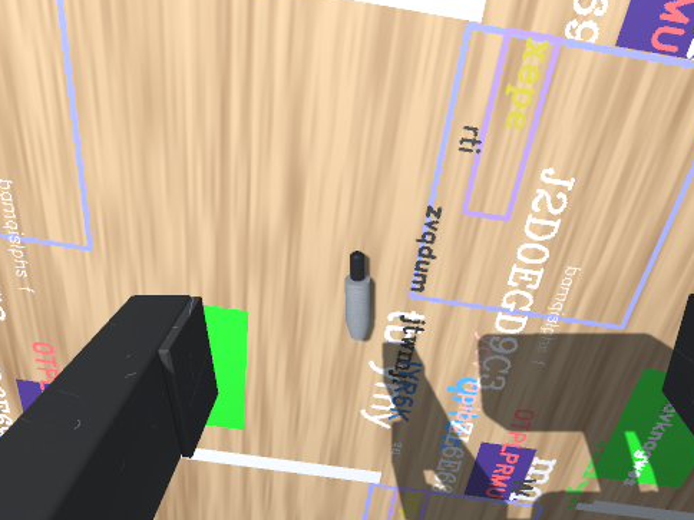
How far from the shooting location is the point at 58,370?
24.3cm

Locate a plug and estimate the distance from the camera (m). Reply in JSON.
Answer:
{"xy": [357, 297], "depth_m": 0.199}

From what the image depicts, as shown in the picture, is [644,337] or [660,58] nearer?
[660,58]

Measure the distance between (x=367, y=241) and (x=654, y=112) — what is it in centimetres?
10.6

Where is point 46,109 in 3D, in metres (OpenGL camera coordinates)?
(-0.100, 0.050, -0.187)

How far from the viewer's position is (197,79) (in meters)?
0.176

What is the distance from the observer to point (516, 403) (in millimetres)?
229

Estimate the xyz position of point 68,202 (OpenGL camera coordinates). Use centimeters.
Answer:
(-10.1, 2.1, -20.3)

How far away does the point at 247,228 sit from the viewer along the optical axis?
0.658ft

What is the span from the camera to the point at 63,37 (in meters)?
0.175

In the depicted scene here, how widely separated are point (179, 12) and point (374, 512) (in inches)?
9.37

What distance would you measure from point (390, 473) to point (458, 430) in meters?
0.042

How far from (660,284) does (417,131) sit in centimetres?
11.1

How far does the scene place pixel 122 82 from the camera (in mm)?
179

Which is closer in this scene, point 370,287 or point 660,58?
point 660,58

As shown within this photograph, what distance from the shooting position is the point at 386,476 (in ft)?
0.845

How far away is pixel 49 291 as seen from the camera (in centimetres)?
22.3
